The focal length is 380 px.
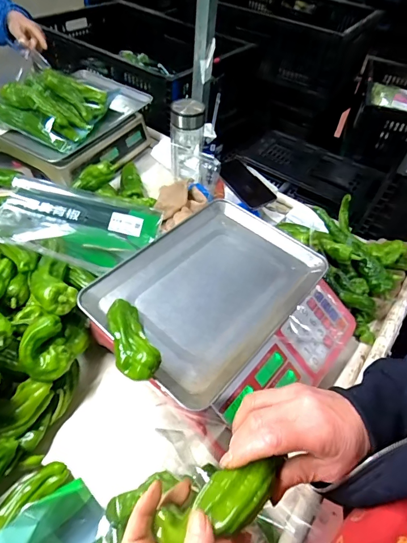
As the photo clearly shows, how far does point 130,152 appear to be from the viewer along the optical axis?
0.899 m

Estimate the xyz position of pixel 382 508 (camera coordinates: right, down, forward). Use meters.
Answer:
(0.144, 0.189, 0.316)

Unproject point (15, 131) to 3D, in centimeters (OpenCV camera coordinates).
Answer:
(-38.4, -28.5, 75.5)

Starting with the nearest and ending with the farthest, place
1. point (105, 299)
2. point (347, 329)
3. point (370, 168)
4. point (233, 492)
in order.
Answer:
point (233, 492) → point (105, 299) → point (347, 329) → point (370, 168)

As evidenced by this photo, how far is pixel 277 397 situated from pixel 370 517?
0.378ft

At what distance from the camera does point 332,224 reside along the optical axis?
28.25 inches

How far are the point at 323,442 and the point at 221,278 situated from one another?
0.315 m

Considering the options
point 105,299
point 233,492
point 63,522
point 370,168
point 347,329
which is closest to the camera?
point 233,492

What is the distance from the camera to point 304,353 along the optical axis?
1.865 ft

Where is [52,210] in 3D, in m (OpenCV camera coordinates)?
(-0.277, -0.113, 0.690)

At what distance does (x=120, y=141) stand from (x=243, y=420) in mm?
710

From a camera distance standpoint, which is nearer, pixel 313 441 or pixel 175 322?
pixel 313 441

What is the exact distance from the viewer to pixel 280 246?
0.629 metres

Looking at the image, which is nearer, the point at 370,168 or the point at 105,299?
the point at 105,299

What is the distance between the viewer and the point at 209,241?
627mm

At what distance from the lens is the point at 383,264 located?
669 millimetres

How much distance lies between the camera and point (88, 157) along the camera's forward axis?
0.787 m

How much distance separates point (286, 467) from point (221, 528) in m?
0.071

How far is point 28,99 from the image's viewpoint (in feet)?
2.429

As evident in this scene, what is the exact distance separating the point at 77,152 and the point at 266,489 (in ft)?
2.271

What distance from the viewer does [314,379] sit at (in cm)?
55.6

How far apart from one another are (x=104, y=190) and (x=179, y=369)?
461mm

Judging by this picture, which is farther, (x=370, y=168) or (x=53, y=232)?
(x=370, y=168)
